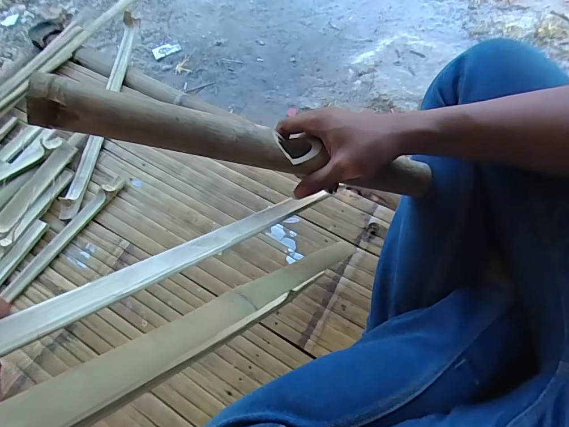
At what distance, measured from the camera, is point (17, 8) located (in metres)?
1.84

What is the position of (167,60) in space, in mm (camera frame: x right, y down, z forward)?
(-520, -681, 1652)

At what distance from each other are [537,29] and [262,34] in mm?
1146

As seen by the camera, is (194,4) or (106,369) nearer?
(106,369)

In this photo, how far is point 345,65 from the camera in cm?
154.0

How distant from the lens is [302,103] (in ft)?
4.84

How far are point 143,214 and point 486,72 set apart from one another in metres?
0.55

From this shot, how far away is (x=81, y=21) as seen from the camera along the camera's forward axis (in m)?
1.76

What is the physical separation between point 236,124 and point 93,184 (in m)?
0.44

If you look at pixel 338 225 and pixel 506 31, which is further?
pixel 506 31

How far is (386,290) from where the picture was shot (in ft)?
1.57

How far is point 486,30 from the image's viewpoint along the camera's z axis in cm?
159.0

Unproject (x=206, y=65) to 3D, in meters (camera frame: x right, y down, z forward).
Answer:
(-0.344, -0.650, 1.630)

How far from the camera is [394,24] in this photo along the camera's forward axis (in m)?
1.62

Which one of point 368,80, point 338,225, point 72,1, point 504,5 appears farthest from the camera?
point 72,1

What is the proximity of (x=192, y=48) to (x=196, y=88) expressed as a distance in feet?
0.77

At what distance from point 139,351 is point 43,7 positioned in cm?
224.0

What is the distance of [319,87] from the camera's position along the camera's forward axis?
152.8 cm

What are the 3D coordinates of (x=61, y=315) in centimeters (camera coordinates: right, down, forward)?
(-13.8, 6.3, 23.0)

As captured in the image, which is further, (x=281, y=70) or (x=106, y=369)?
(x=281, y=70)

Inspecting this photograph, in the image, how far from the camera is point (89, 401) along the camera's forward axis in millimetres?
195

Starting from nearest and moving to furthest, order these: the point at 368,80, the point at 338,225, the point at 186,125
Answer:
1. the point at 186,125
2. the point at 338,225
3. the point at 368,80

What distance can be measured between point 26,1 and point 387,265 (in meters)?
2.28
